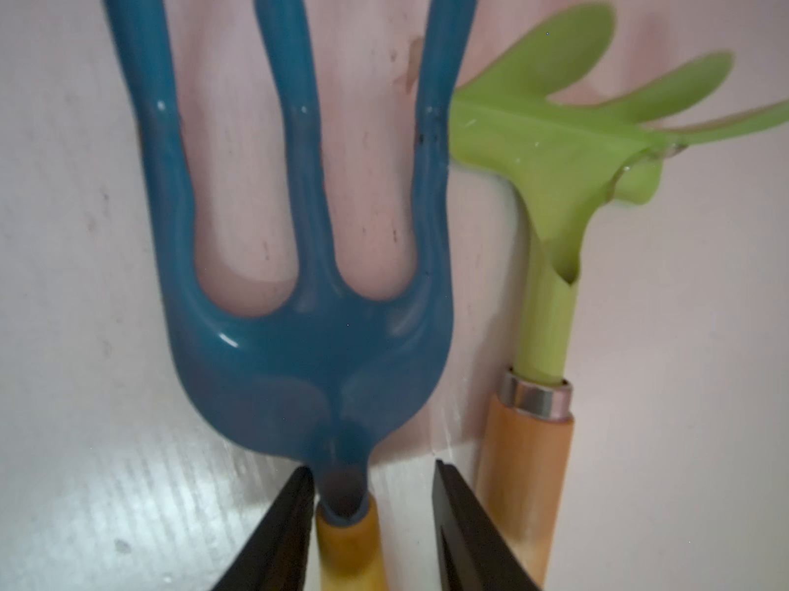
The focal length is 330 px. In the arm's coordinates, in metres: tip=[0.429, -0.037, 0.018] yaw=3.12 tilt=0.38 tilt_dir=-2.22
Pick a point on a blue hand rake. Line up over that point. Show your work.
Blue hand rake: at (310, 352)
Spot straight below the gripper: (375, 466)
Offset right in the image ≈ -0.019 m
Offset up in the image ≈ 0.039 m
Image right, in the arm's axes = (cos(yaw), sin(yaw)) = (cos(3.12), sin(3.12)) = (-1.000, 0.022)
Image up, in the arm's axes = (-sin(yaw), cos(yaw)) = (-0.022, -1.000)
Move = offset right * image right + offset up * image up = -0.019 * (-1.000, 0.022) + 0.039 * (-0.022, -1.000) = (0.018, -0.039) m
New position = tip + move = (0.429, -0.037) + (0.018, -0.039) = (0.447, -0.076) m
Length of the move = sqrt(0.018^2 + (-0.039)^2) = 0.043 m
Lined up to begin with (within 0.02 m)? 0.043 >= 0.02, so no
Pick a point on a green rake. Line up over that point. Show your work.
Green rake: at (555, 153)
Spot straight below the gripper: (375, 466)
Offset right in the image ≈ 0.046 m
Offset up in the image ≈ 0.087 m
Image right, in the arm's axes = (cos(yaw), sin(yaw)) = (cos(3.12), sin(3.12)) = (-1.000, 0.022)
Image up, in the arm's axes = (-sin(yaw), cos(yaw)) = (-0.022, -1.000)
Move = offset right * image right + offset up * image up = 0.046 * (-1.000, 0.022) + 0.087 * (-0.022, -1.000) = (-0.048, -0.086) m
New position = tip + move = (0.429, -0.037) + (-0.048, -0.086) = (0.381, -0.123) m
Length of the move = sqrt((-0.048)^2 + (-0.086)^2) = 0.098 m
Lined up to begin with (within 0.02 m)? 0.098 >= 0.02, so no
